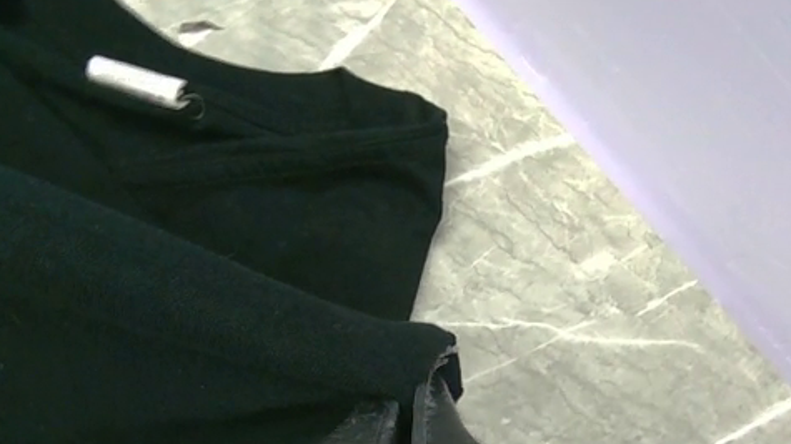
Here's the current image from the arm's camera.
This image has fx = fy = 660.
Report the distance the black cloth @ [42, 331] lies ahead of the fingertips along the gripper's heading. 43 millimeters
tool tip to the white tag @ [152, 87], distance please 153 millimeters
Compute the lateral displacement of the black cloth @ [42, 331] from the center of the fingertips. 119 millimeters to the left
